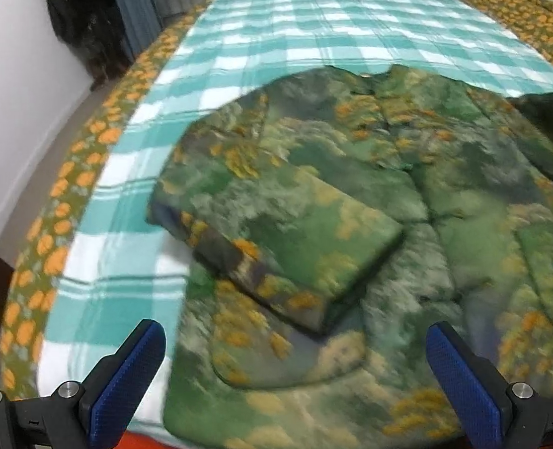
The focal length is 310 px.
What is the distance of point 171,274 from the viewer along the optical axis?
35.3cm

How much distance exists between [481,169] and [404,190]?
137 millimetres

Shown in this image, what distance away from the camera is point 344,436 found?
0.203 meters

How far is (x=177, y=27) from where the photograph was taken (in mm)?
1003

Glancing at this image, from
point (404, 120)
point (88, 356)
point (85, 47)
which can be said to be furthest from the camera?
point (85, 47)

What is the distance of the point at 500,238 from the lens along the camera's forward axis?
27.3 centimetres

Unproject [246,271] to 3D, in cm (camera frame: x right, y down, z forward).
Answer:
(-2.7, 4.3, 28.3)

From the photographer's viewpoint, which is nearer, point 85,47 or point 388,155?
point 388,155

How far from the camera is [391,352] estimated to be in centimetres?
23.3

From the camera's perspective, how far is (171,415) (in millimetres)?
222

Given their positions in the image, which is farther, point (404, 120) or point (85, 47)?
point (85, 47)

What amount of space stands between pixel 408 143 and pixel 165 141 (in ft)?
1.320

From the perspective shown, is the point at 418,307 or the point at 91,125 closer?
the point at 418,307

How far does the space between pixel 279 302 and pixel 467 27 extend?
1216mm

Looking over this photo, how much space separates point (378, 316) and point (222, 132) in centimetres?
32.4

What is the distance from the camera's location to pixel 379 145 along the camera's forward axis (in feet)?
1.368

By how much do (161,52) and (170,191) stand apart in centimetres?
77.2

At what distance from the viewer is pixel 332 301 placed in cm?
25.0

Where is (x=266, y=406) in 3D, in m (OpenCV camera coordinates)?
(-0.010, 0.148, 0.223)

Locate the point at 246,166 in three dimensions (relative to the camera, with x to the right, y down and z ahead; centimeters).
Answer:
(-3.7, -7.2, 37.9)

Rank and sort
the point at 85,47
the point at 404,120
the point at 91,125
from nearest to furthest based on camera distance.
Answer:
the point at 404,120 < the point at 91,125 < the point at 85,47

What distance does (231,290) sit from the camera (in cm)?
29.4

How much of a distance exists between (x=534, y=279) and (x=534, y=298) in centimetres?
2.2
